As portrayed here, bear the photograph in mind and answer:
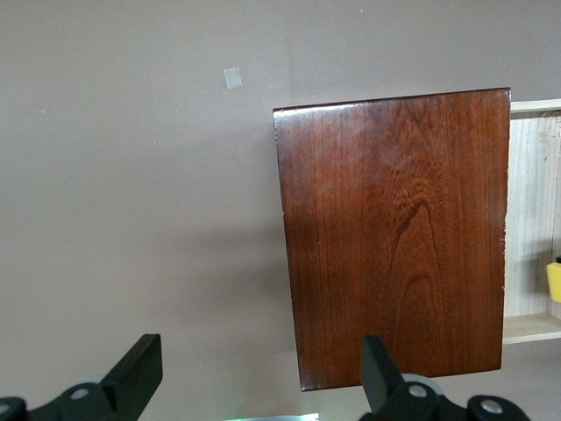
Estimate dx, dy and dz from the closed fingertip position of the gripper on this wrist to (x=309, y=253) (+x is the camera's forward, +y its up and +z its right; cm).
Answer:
(22.4, 1.8, 4.1)

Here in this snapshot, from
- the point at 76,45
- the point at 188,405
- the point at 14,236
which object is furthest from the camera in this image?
the point at 188,405

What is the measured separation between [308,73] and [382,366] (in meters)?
0.515

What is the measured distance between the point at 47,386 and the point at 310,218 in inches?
25.17

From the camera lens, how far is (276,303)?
2.053 ft

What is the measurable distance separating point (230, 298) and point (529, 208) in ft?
1.630

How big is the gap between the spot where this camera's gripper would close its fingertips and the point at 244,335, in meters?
0.505

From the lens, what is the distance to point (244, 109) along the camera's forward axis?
22.02 inches

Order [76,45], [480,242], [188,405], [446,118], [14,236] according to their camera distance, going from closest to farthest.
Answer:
1. [446,118]
2. [480,242]
3. [76,45]
4. [14,236]
5. [188,405]

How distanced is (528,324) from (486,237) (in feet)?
0.705

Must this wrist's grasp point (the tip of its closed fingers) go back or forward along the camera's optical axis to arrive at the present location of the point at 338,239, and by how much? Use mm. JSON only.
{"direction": "forward", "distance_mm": 223}

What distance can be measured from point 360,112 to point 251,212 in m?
0.290

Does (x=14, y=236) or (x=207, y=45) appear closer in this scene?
(x=207, y=45)

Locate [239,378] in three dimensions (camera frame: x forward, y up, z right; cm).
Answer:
(65.4, -31.7, -8.4)

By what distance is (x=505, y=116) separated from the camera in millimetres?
367

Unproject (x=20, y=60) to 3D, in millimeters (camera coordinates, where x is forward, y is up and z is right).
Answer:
(537, 245, -418)

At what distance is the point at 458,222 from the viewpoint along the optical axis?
387 mm

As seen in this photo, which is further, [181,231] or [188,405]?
[188,405]

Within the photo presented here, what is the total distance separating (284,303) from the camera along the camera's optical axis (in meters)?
0.626

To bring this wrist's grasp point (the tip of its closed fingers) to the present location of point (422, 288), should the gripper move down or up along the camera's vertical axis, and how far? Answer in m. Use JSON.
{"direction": "down", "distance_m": 0.026}

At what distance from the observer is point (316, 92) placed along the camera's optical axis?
557 millimetres

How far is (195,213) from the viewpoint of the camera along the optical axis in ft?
1.939

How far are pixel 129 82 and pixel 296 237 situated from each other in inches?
15.43

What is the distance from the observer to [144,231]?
59.5 cm

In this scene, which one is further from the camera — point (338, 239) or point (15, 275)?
point (15, 275)

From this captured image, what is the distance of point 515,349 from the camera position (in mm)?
658

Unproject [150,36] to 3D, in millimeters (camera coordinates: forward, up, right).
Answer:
(534, 282, -211)
